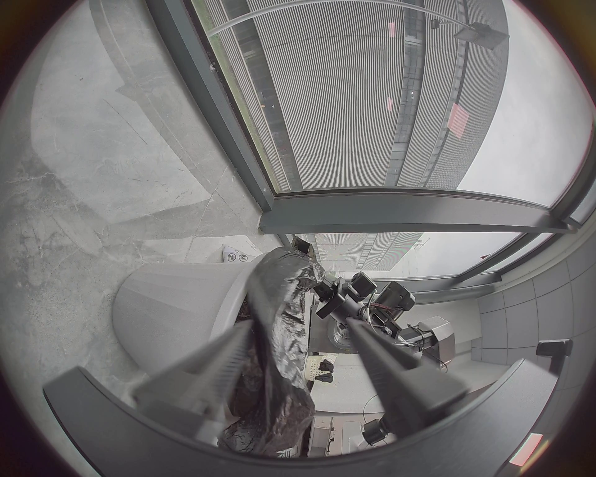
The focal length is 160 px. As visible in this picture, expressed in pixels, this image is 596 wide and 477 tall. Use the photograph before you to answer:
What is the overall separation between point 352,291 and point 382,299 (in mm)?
67

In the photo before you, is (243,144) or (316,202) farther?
(316,202)

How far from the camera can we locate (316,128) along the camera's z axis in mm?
404

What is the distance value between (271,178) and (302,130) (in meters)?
0.230

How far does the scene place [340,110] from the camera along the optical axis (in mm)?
345

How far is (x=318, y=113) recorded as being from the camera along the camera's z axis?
36.1 centimetres

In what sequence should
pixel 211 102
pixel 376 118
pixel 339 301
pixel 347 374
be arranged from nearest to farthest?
pixel 339 301, pixel 211 102, pixel 376 118, pixel 347 374

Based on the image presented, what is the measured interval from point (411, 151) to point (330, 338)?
1.974 m

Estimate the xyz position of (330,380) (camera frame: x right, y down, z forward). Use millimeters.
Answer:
(356, 1555, 1408)

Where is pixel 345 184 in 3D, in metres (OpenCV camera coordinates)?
(0.182, -0.212, 0.585)

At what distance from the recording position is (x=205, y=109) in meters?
0.290

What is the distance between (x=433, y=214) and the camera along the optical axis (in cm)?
50.3

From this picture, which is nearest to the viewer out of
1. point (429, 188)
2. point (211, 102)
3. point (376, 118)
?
point (211, 102)

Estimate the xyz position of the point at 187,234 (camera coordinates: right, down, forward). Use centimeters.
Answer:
(-23.9, -1.1, 30.4)

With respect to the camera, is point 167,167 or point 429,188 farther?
point 429,188

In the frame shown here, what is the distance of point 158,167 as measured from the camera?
0.716ft

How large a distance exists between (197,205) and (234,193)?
0.161m

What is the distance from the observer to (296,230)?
625 millimetres

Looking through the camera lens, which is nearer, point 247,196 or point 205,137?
point 205,137

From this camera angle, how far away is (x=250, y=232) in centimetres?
57.4

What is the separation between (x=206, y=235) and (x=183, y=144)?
0.218 m

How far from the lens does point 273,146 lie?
47.2 cm

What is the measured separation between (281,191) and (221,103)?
0.399 metres
